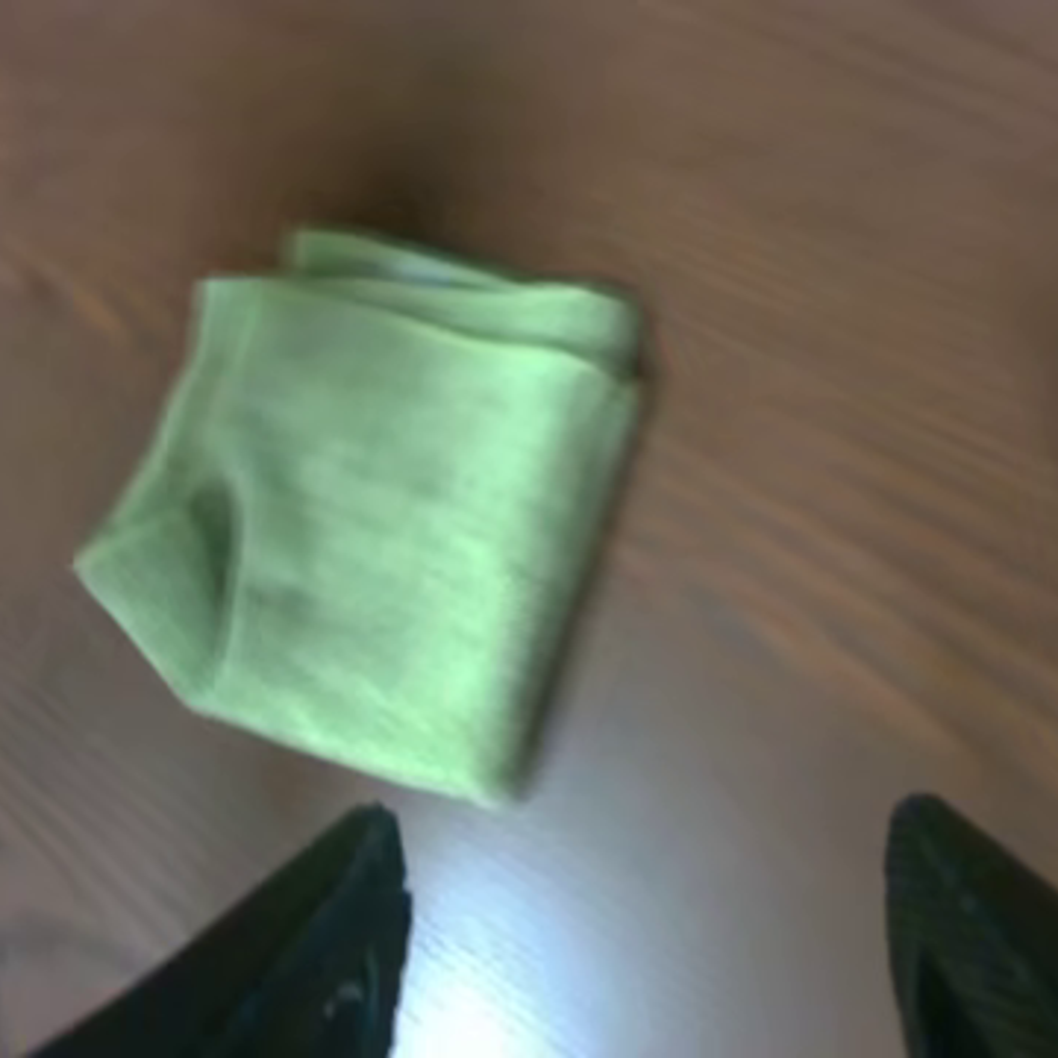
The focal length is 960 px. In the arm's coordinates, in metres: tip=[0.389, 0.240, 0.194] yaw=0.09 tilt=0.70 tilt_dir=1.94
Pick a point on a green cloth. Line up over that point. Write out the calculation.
Green cloth: pixel (333, 559)
Where the gripper would land: (782, 801)
Gap right in the image ~ -0.140 m
Gap up in the image ~ 0.074 m
Image right, in the arm's axes = (cos(yaw), sin(yaw)) = (cos(0.09), sin(0.09)) = (0.996, 0.090)
Image up, in the arm's axes = (-sin(yaw), cos(yaw)) = (-0.090, 0.996)
Move = gap right * image right + gap up * image up = -0.140 * (0.996, 0.090) + 0.074 * (-0.090, 0.996) = (-0.146, 0.061) m
Goal = tip + move = (0.389, 0.240) + (-0.146, 0.061) = (0.243, 0.301) m
Distance to move = sqrt((-0.146)**2 + 0.061**2) = 0.158 m
Lined up already (within 0.02 m)? 0.158 >= 0.02, so no
